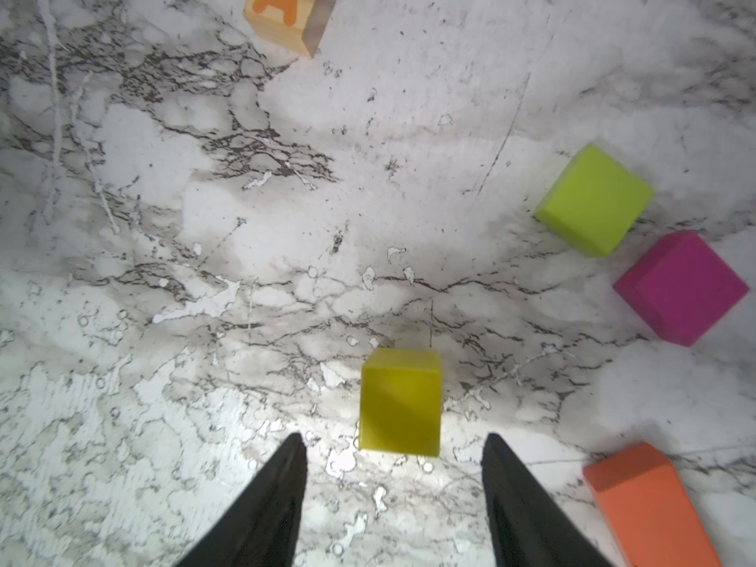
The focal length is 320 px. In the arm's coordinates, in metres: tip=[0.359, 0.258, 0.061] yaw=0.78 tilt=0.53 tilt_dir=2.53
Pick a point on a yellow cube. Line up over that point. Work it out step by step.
Yellow cube: pixel (400, 374)
Where the gripper would land: (397, 429)
Gap right in the image ≈ 0.001 m
Gap up in the image ≈ 0.018 m
Image right, in the arm's axes = (cos(yaw), sin(yaw)) = (cos(0.78), sin(0.78)) = (0.711, 0.703)
Image up, in the arm's axes = (-sin(yaw), cos(yaw)) = (-0.703, 0.711)
Move = gap right · image right + gap up · image up = 0.001 · (0.711, 0.703) + 0.018 · (-0.703, 0.711) = (-0.012, 0.014) m
Target = tip + move = (0.359, 0.258) + (-0.012, 0.014) = (0.347, 0.272) m
Length of the move = √((-0.012)² + 0.014²) = 0.018 m
Lined up already (within 0.02 m)? 0.018 < 0.02, so yes
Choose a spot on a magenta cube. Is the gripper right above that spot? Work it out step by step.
Magenta cube: pixel (681, 288)
Where the gripper would land: (397, 429)
Gap right in the image ≈ 0.107 m
Gap up in the image ≈ 0.046 m
Image right, in the arm's axes = (cos(yaw), sin(yaw)) = (cos(0.78), sin(0.78)) = (0.711, 0.703)
Image up, in the arm's axes = (-sin(yaw), cos(yaw)) = (-0.703, 0.711)
Move = gap right · image right + gap up · image up = 0.107 · (0.711, 0.703) + 0.046 · (-0.703, 0.711) = (0.044, 0.108) m
Target = tip + move = (0.359, 0.258) + (0.044, 0.108) = (0.403, 0.366) m
Length of the move = √(0.044² + 0.108²) = 0.117 m
Lined up (within 0.02 m)? 0.117 ≥ 0.02, so no
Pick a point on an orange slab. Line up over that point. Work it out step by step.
Orange slab: pixel (633, 481)
Where the gripper would land: (397, 429)
Gap right in the image ≈ 0.089 m
Gap up in the image ≈ -0.023 m
Image right, in the arm's axes = (cos(yaw), sin(yaw)) = (cos(0.78), sin(0.78)) = (0.711, 0.703)
Image up, in the arm's axes = (-sin(yaw), cos(yaw)) = (-0.703, 0.711)
Move = gap right · image right + gap up · image up = 0.089 · (0.711, 0.703) + (-0.023) · (-0.703, 0.711) = (0.079, 0.046) m
Target = tip + move = (0.359, 0.258) + (0.079, 0.046) = (0.438, 0.304) m
Length of the move = √(0.079² + 0.046²) = 0.091 m
Lined up already (within 0.02 m)? 0.091 ≥ 0.02, so no
